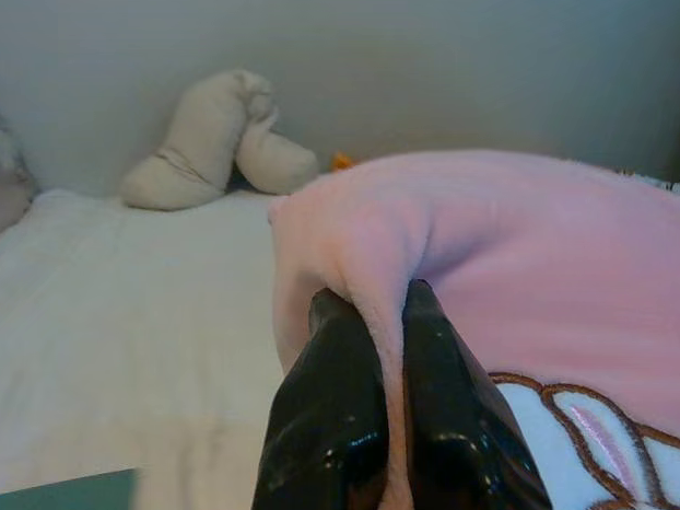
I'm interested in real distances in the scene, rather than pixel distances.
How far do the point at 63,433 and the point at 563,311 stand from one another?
484 millimetres

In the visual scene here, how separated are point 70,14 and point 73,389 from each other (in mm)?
838

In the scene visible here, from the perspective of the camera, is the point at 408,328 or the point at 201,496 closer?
the point at 408,328

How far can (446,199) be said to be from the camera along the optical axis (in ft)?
0.376

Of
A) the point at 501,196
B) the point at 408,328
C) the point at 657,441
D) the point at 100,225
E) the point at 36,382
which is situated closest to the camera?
the point at 408,328

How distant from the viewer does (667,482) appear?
0.291 ft

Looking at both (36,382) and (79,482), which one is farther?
(36,382)

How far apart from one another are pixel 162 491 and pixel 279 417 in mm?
388

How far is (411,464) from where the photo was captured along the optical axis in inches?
2.38

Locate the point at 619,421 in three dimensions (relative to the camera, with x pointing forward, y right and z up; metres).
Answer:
(0.097, 0.062, -0.037)

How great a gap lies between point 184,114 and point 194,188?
171 millimetres

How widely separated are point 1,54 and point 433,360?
1243 millimetres

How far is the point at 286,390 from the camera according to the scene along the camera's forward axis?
0.211 feet

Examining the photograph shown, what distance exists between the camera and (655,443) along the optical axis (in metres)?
0.093

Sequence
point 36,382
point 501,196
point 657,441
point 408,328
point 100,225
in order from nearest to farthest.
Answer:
point 408,328
point 657,441
point 501,196
point 36,382
point 100,225

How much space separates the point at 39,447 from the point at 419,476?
0.488 meters

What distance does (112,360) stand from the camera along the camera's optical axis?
53.7cm

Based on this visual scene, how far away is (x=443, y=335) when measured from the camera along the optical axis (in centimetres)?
6.7

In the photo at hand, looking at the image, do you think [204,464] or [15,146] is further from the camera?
[15,146]

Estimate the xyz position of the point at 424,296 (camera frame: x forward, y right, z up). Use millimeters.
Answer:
(77, 15, -7)

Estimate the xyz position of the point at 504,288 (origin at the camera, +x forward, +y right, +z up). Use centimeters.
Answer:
(11.5, 4.3, -0.9)

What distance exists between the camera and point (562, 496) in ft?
0.272

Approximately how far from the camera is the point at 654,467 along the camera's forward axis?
90mm
